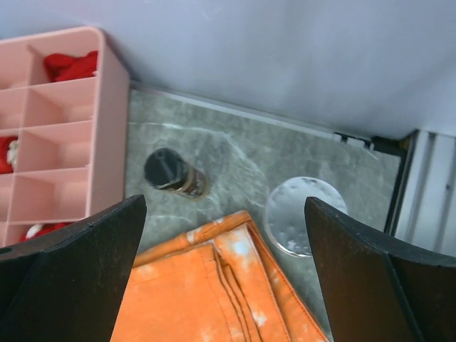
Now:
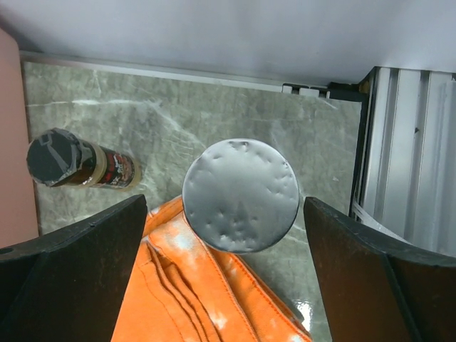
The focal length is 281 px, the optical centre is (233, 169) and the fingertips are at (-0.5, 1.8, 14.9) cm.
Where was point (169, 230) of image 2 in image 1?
[231, 237]
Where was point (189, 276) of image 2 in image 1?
[240, 277]
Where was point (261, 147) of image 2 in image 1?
[325, 186]
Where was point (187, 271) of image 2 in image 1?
[239, 272]
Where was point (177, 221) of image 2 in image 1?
[238, 231]
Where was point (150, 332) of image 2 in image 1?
[202, 317]
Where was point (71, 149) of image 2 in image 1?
[177, 164]
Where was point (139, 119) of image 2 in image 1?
[213, 145]
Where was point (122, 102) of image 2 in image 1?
[202, 130]
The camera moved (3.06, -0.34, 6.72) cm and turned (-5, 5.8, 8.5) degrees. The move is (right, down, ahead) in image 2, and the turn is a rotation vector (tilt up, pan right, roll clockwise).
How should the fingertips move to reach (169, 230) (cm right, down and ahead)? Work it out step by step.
Match in image 1: (231, 237)
Lens distortion: small
With the camera's turn undone = (231, 237) rotated by (5, -5.8, -8.5) degrees = (211, 213)
Shift in x = 211 - 169 = 42 px
Pixels from centre = 211 - 233 = -22 px
Depth = (focal length * move right - pixels from centre * move ahead) / shift = (281 * 3.06 - (-22) * 6.72) / 42 = (859.86 - (-147.84)) / 42 = 1007.7 / 42 = 24.0 cm
Right of the camera = (x - centre x) * depth / focal length = (169 - 233) * 24.0 / 281 = -5.5 cm
Down from the camera = (y - centre y) * depth / focal length = (230 - 169) * 24.0 / 281 = 5.2 cm
From the fingertips = (right, down, depth) - fingertips = (-5.5, 5.2, 24.0) - (-0.5, 1.8, 14.9) = (-5.0, 3.4, 9.1) cm
Between the fingers? no
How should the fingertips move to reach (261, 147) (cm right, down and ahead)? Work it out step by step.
Match in image 1: (325, 186)
Lens distortion: small
With the camera's turn undone = (325, 186) rotated by (5, -5.8, -8.5) degrees = (294, 150)
Shift in x = 294 - 261 = 33 px
Pixels from centre = 294 - 233 = 61 px
Depth = (focal length * move right - pixels from centre * move ahead) / shift = (281 * 3.06 - 61 * 6.72) / 33 = (859.86 - 409.92) / 33 = 449.94 / 33 = 13.6 cm
Right of the camera = (x - centre x) * depth / focal length = (261 - 233) * 13.6 / 281 = 1.4 cm
Down from the camera = (y - centre y) * depth / focal length = (147 - 169) * 13.6 / 281 = -1.1 cm
From the fingertips = (right, down, depth) - fingertips = (1.4, -1.1, 13.6) - (-0.5, 1.8, 14.9) = (1.9, -2.9, -1.3) cm
Between the fingers? no
